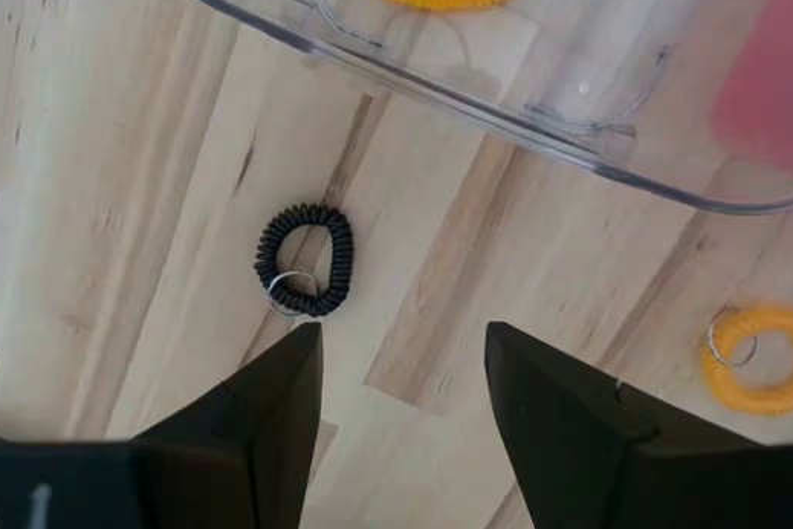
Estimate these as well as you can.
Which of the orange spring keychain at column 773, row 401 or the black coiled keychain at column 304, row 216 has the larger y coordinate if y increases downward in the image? The orange spring keychain.
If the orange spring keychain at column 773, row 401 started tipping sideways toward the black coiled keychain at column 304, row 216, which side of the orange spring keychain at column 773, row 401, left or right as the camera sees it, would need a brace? Left.
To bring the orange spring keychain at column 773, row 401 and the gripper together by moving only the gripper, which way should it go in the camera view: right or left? Right.
